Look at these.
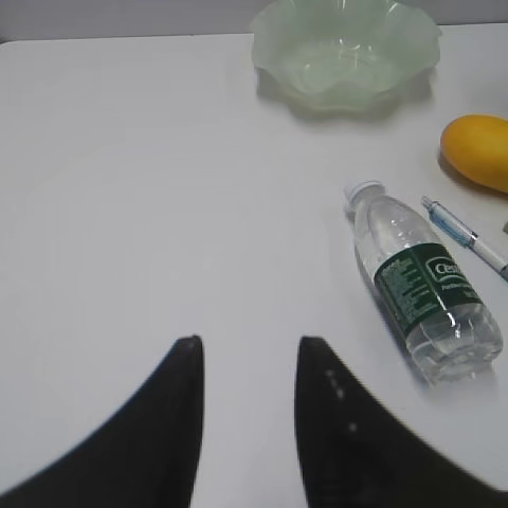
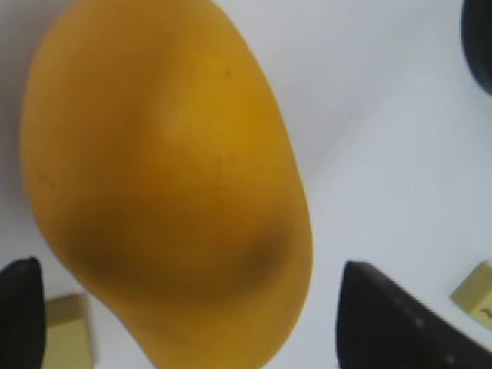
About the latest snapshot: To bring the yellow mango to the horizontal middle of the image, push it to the right.
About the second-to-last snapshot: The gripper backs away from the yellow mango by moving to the left.
